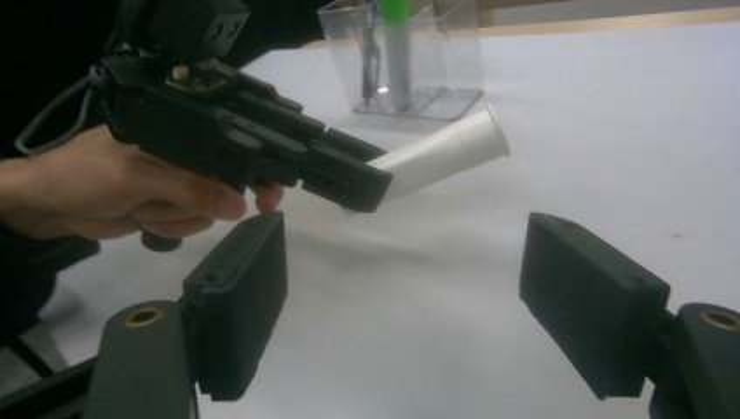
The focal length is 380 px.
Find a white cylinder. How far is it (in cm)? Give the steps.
Position in the image: (466, 144)
Endpoints: (393, 176), (501, 130)
Apparent size = √((501 - 393)² + (176 - 130)²) = 117 px
Actual size ≈ 5.5 cm
Depth = focal length · actual size / apparent size = 380 · 5.5 / 117 = 17.9 cm
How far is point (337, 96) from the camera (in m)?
0.45
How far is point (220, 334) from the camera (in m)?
0.07
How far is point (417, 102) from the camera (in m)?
0.34
